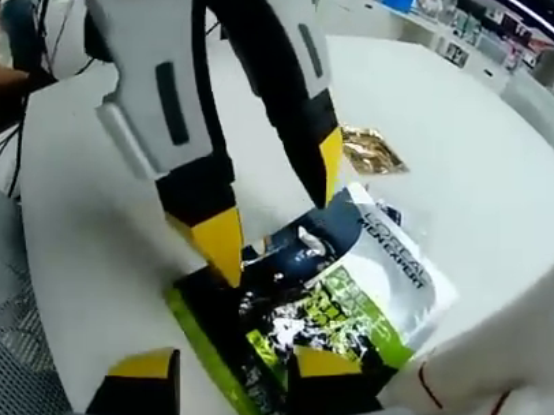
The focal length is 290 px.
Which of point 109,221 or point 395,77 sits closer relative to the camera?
point 109,221

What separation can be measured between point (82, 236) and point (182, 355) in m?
0.098

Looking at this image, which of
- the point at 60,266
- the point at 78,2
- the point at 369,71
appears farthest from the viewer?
the point at 78,2

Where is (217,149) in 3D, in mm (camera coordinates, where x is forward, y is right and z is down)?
(90, -19, -19)

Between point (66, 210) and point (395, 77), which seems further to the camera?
point (395, 77)

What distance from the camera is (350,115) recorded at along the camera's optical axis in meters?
0.301

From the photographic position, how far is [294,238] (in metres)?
0.175

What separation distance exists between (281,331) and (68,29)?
1829mm

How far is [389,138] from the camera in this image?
11.32 inches

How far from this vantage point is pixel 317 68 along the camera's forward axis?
11.9 cm

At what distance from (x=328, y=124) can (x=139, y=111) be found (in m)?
0.091

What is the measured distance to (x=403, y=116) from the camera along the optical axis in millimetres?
335

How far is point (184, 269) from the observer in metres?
0.151

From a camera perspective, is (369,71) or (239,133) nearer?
(239,133)

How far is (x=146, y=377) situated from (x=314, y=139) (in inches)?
4.67

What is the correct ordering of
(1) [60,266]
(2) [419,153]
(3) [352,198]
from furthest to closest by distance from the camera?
1. (2) [419,153]
2. (3) [352,198]
3. (1) [60,266]

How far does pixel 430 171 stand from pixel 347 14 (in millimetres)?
2650

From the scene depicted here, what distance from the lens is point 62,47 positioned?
44.28 inches

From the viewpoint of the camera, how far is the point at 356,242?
183 millimetres

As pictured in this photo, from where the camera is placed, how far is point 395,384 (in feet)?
0.387

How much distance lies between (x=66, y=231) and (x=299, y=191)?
0.164 metres

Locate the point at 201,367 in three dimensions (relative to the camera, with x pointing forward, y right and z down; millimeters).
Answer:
(119, -34, 77)

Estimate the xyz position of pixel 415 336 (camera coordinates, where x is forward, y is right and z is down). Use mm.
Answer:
(146, 86, 75)
